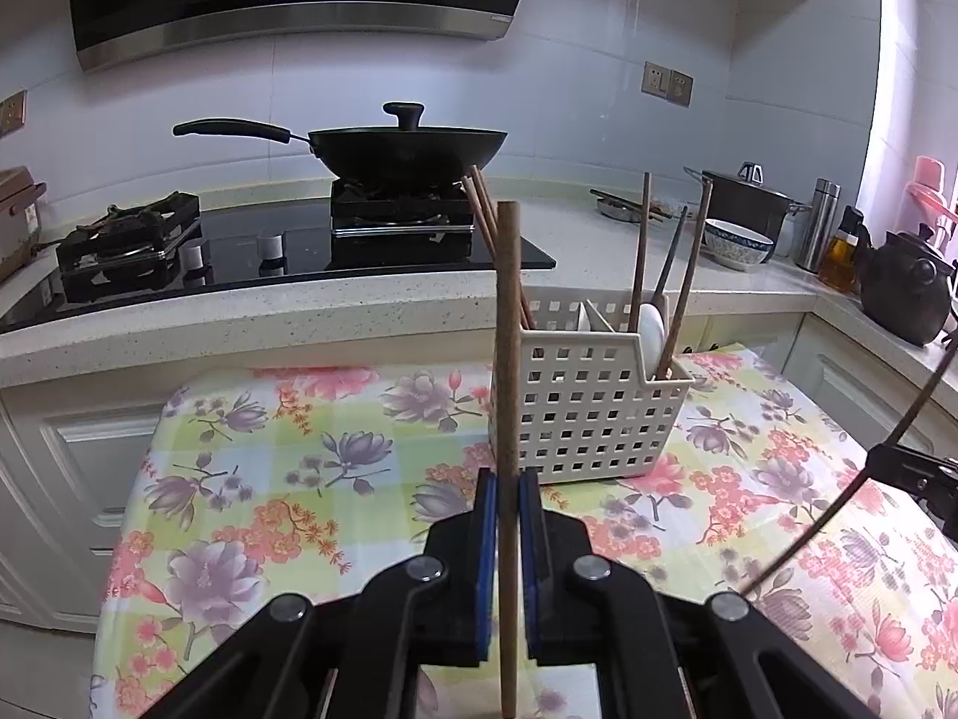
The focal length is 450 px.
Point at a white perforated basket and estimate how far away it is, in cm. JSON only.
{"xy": [591, 417], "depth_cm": 32.9}
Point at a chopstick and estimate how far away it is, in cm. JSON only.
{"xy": [639, 275], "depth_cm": 33.8}
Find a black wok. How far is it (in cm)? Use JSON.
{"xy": [408, 157], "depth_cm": 53.3}
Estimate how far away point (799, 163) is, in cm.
87.1
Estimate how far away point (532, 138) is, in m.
0.954
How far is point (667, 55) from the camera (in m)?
0.917
